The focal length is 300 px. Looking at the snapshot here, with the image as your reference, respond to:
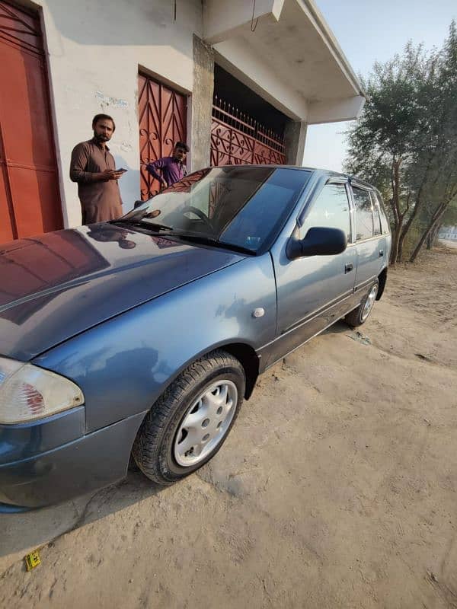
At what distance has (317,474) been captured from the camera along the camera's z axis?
167 cm

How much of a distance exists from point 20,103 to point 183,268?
360cm

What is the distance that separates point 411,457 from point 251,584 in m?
1.26

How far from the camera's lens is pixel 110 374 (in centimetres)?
105

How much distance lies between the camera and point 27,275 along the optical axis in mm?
1369

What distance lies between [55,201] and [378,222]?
4065 mm

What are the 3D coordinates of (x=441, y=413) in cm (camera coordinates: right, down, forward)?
(164, 84, 229)

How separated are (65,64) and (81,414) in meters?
4.37

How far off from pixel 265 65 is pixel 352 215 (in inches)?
245

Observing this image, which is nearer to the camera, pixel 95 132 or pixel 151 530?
pixel 151 530

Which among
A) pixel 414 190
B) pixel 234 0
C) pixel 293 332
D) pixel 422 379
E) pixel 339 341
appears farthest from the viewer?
pixel 414 190

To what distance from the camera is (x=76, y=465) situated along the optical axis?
1056mm

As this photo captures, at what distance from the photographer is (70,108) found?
3680mm

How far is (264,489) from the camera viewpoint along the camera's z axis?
5.10ft

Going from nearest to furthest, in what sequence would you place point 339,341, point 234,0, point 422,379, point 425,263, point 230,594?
point 230,594 < point 422,379 < point 339,341 < point 234,0 < point 425,263

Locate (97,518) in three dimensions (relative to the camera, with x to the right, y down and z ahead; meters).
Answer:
(-0.60, 0.98, 1.36)

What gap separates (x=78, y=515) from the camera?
53.8 inches

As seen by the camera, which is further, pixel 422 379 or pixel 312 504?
pixel 422 379

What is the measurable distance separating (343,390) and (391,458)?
26.3 inches

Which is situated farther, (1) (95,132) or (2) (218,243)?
(1) (95,132)

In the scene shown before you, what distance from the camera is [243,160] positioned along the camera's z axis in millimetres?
7066

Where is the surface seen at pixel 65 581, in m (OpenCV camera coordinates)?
(-0.62, 1.06, 1.14)

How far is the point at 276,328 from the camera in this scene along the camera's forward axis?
1.78 m
